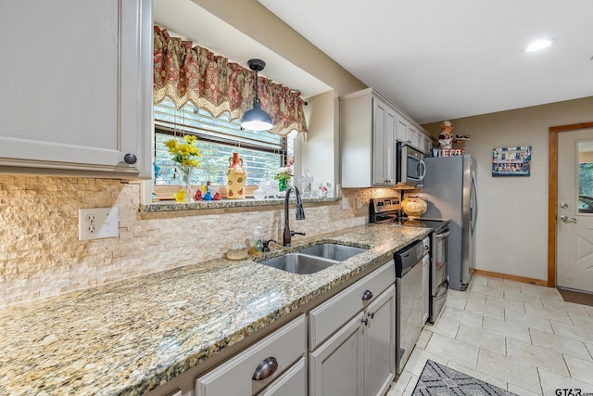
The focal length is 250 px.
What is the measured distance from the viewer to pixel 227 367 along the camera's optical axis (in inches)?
26.6

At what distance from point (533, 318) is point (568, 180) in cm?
193

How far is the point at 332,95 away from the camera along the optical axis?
226 cm

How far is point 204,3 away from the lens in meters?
1.28

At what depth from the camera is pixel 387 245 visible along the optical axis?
1.68 metres

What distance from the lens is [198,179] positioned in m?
1.62

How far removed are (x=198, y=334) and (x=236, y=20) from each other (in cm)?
156

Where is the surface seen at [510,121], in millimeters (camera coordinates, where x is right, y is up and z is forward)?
(2995, 1078, 3561)

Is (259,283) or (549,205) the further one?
(549,205)

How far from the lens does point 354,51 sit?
2.11m

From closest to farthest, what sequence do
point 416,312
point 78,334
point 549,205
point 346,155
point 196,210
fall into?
point 78,334 → point 196,210 → point 416,312 → point 346,155 → point 549,205

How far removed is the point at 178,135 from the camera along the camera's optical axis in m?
1.60

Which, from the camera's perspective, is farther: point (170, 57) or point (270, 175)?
point (270, 175)

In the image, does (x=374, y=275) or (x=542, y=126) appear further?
(x=542, y=126)

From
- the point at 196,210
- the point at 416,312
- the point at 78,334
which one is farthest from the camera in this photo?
the point at 416,312

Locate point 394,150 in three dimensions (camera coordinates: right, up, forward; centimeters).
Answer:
(100, 48, 259)

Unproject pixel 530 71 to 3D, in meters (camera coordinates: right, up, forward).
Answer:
(2.25, 1.21, 2.44)

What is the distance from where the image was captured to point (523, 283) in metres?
3.45

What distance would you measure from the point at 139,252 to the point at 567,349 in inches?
123

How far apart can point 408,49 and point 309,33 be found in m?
0.84

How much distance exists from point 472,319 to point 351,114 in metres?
2.31

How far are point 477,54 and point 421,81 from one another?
0.56m

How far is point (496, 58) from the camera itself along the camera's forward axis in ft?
7.23
